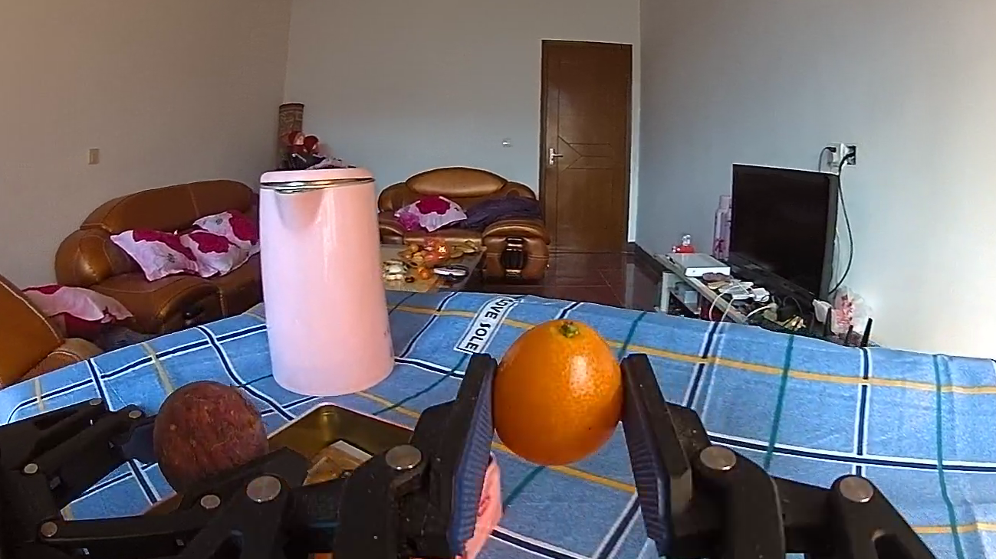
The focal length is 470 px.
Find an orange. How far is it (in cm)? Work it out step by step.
Pixel: (557, 393)
Edges: (494, 389), (622, 395)
Size in pixels = √((622 - 494)² + (395 - 389)²) = 128 px
Physical size ≈ 3.0 cm
Depth = focal length · physical size / size in pixels = 470 · 3.0 / 128 = 11.0 cm
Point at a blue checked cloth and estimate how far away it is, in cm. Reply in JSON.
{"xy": [818, 446], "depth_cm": 30.8}
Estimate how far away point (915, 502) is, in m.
0.225
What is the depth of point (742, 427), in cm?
34.4
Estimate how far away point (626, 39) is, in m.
4.262
